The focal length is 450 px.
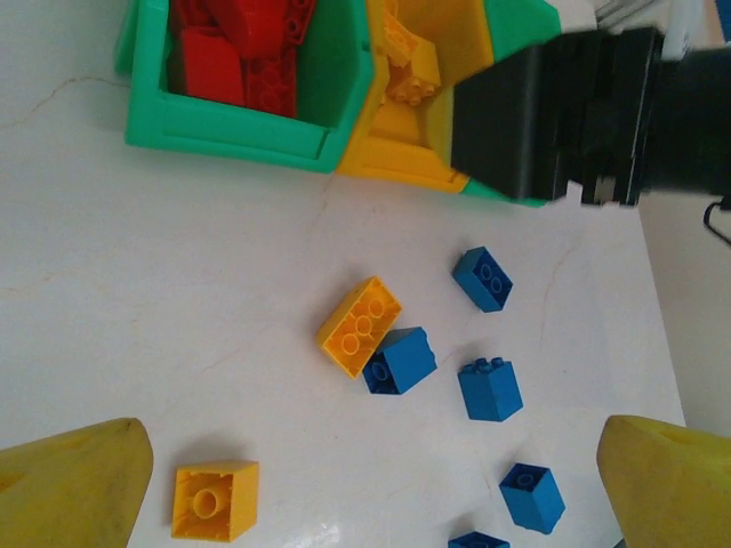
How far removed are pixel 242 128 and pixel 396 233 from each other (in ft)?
0.49

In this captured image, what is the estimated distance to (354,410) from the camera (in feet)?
0.98

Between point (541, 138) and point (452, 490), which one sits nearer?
point (541, 138)

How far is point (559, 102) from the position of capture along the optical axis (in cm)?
16.8

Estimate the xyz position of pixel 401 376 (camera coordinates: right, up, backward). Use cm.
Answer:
(2.3, -6.6, -28.7)

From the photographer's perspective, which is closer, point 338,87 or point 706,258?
point 338,87

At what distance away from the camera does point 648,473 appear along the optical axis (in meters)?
0.08

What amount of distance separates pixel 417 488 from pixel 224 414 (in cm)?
15.4

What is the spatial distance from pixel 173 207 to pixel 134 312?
6.2cm

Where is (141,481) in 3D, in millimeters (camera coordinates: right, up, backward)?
(-46, -43, -91)

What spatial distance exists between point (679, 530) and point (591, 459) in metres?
0.46

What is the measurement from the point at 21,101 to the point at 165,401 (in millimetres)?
163

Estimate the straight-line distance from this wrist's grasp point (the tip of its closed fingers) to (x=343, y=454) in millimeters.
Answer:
210

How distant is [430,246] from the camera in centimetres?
37.1

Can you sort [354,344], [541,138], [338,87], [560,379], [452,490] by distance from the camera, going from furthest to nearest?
[560,379]
[452,490]
[354,344]
[338,87]
[541,138]

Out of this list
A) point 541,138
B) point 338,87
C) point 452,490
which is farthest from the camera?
point 452,490

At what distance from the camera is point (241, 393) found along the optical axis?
254 mm

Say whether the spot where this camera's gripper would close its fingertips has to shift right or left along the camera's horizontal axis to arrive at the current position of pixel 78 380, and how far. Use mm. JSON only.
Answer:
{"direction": "left", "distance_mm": 137}

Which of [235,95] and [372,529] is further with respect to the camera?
[372,529]

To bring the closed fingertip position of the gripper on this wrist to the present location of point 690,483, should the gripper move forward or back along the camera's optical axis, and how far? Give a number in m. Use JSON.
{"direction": "back", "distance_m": 0.025}

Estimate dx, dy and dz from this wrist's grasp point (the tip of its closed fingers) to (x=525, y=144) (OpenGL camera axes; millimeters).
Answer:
(60, 85, -80)

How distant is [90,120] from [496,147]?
205 millimetres

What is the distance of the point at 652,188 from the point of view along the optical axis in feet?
0.61

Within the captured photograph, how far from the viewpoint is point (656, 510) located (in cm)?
7.7

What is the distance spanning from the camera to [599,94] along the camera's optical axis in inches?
6.34

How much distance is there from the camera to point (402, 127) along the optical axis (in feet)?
1.22

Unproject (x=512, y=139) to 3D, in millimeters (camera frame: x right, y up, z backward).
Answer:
(57, 52, -175)
